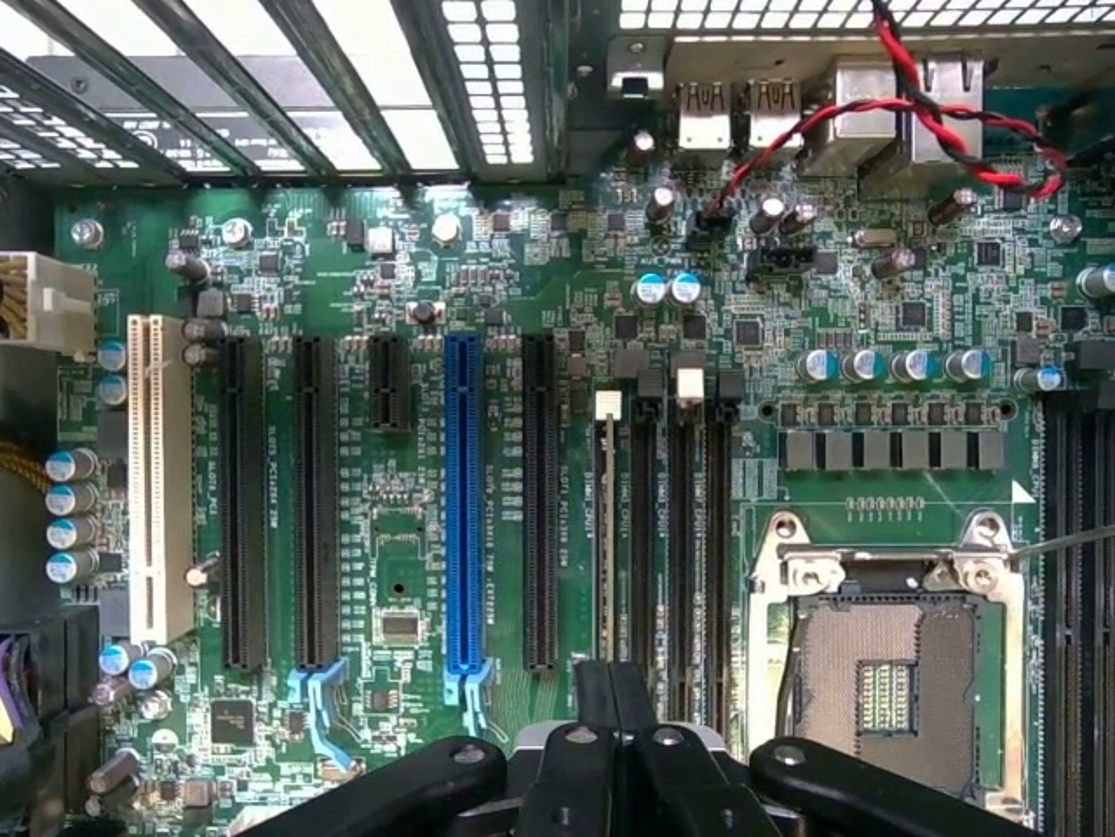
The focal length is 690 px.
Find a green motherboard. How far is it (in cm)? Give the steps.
Pixel: (554, 475)
Opposite edges: (194, 502), (1042, 490)
Apparent size = √((1042 - 194)² + (502 - 490)²) = 848 px
True size ≈ 23.6 cm
Depth = focal length · true size / apparent size = 690 · 23.6 / 848 = 19.2 cm
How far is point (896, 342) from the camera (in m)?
0.189
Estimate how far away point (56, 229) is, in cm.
18.9
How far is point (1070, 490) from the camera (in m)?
0.184
